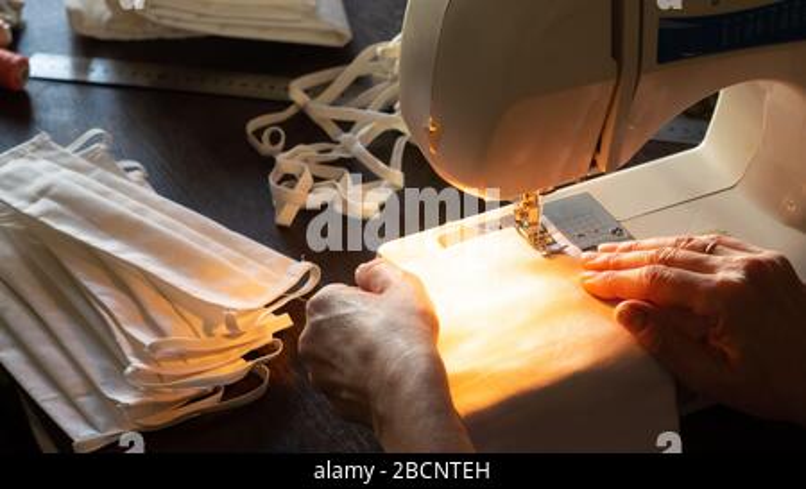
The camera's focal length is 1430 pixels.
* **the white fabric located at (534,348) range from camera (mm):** 808
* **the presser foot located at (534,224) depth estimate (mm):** 874
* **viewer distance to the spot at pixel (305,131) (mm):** 1068
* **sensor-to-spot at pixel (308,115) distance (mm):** 1080
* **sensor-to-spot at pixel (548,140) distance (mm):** 792
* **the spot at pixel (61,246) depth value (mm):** 899
